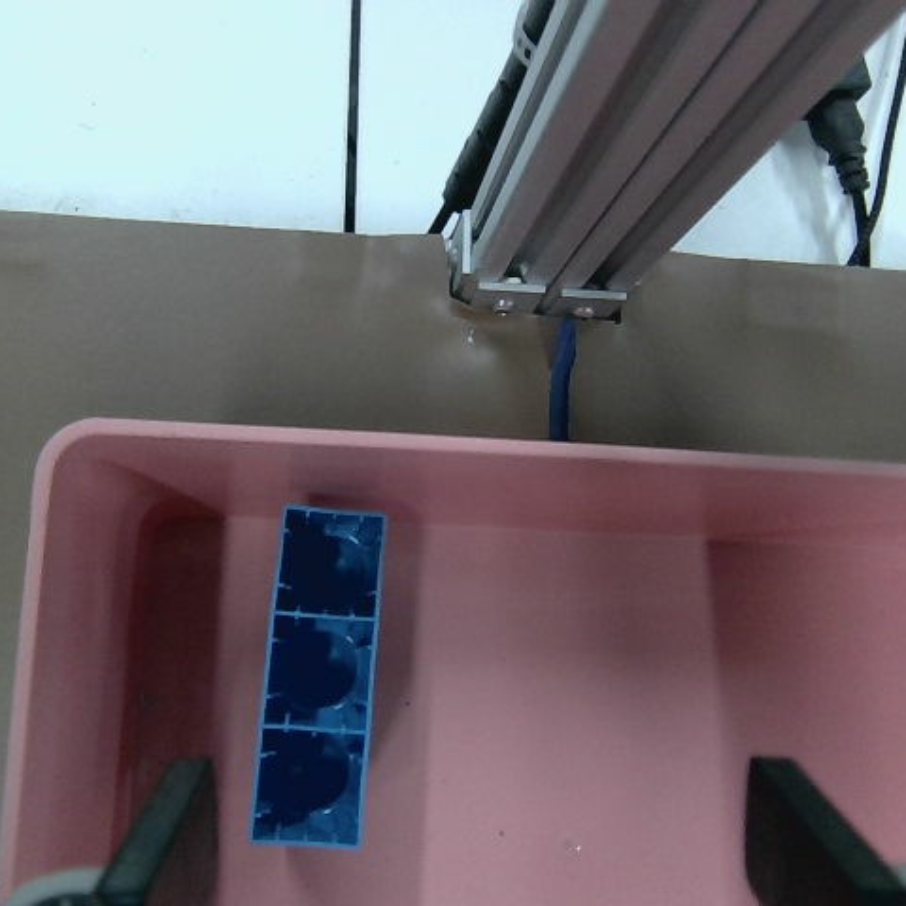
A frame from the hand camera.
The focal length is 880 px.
**Question:** L/R offset to the blue block at pixel 316,708 from the tips (cm)? Answer in JSON. Use signs: + is right.
**Answer:** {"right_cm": -4.5}

**Question:** Where along the depth axis is the blue block at pixel 316,708, counting from the camera (cm)? Answer in JSON.
**Answer:** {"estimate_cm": 26.5}

